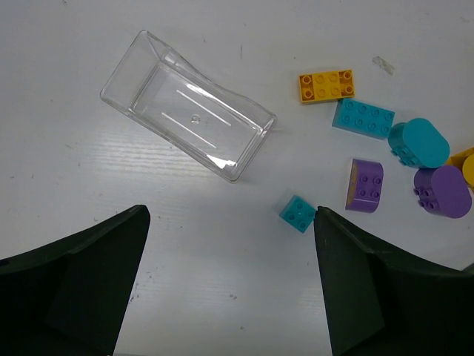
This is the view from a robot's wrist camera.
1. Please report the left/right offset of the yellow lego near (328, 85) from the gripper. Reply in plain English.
The left/right gap between the gripper fingers and the yellow lego near (328, 85) measures 0.109 m right.
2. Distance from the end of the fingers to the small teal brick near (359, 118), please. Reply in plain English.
The small teal brick near (359, 118) lies roughly 0.248 m from the fingertips.
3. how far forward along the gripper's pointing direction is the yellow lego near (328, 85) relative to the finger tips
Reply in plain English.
The forward distance from the fingertips along the gripper's axis to the yellow lego near (328, 85) is 0.213 m.
